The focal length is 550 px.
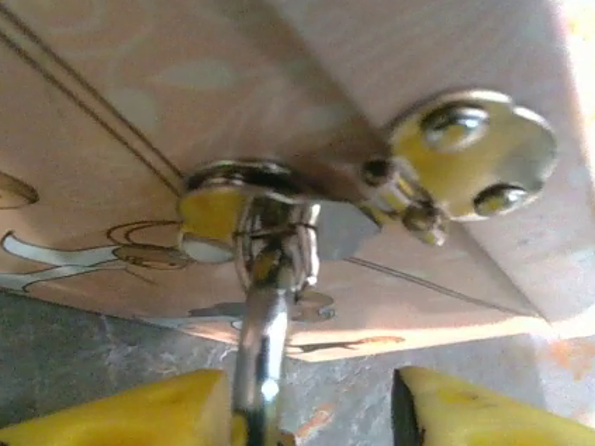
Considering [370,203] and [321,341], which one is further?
[321,341]

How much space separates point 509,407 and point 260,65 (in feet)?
0.199

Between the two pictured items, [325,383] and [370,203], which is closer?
[370,203]

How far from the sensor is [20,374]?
89 mm

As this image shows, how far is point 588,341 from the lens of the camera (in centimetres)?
66.1

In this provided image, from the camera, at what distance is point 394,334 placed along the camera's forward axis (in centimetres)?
12.8

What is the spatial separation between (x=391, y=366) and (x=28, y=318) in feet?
0.545

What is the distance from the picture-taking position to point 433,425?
0.237ft

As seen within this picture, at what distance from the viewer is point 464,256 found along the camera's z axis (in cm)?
7.5

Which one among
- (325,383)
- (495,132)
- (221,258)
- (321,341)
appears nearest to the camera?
(495,132)

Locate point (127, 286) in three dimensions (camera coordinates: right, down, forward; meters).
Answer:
(-0.027, 0.010, 0.088)

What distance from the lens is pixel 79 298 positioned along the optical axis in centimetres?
9.3

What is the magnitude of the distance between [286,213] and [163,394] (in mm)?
42

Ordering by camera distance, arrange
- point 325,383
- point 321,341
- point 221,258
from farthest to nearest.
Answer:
point 325,383 → point 321,341 → point 221,258

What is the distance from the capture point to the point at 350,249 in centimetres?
6.9

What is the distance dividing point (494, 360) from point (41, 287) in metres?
0.406

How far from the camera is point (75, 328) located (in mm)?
100

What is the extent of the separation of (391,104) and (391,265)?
38 mm

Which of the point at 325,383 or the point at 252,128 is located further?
the point at 325,383

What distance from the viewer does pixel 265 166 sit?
52 mm

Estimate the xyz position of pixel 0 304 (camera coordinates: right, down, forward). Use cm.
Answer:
(-4.7, 1.3, 8.8)

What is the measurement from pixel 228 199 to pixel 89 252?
0.097ft

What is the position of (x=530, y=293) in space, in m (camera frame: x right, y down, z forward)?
(0.039, 0.012, 0.093)
